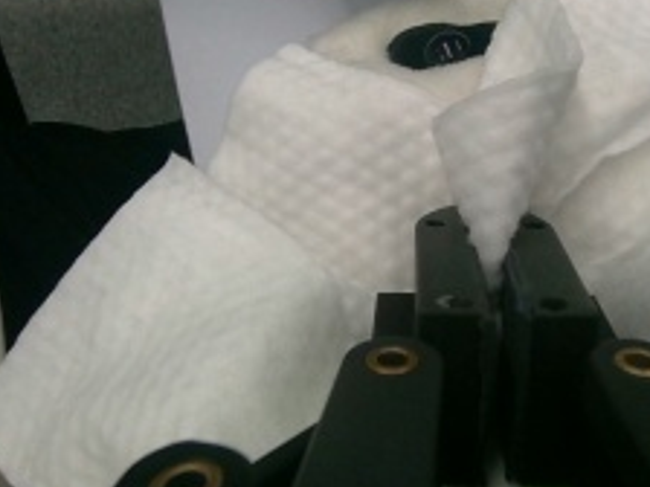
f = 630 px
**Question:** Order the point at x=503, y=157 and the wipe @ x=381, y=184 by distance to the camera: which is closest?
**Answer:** The point at x=503, y=157

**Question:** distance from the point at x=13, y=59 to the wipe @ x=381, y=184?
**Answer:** 1313 mm

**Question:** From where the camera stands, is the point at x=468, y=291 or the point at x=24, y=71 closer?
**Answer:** The point at x=468, y=291

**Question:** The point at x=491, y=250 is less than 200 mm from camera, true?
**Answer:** Yes

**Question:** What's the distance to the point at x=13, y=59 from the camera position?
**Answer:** 1264 mm

